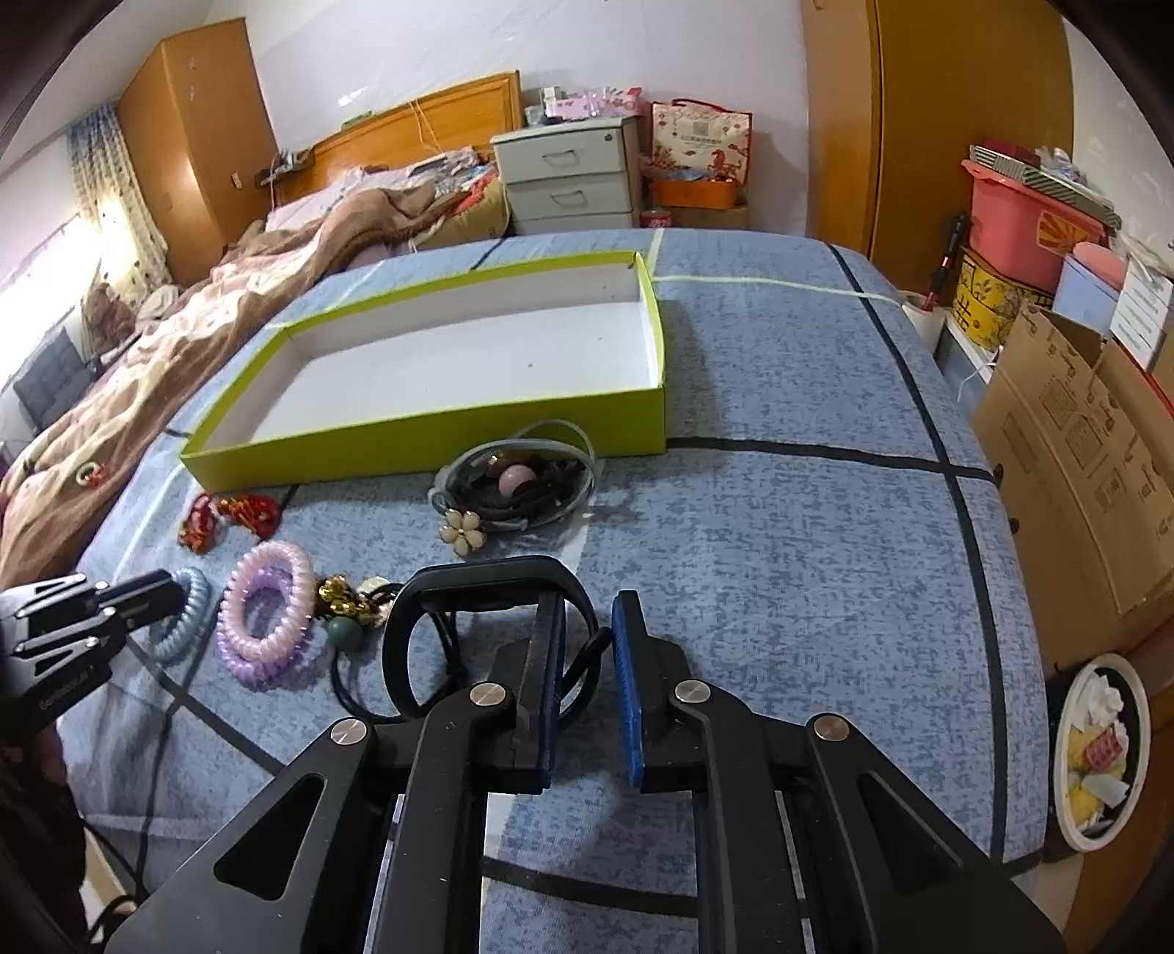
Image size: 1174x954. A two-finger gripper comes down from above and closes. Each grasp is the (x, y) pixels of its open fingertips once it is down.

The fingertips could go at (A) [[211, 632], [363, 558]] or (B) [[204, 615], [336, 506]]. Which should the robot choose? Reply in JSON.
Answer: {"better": "A", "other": "slips"}

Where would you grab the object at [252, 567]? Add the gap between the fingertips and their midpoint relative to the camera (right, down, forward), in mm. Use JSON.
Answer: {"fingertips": [[292, 536], [294, 691]], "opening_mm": 75, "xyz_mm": [-116, 44, 148]}

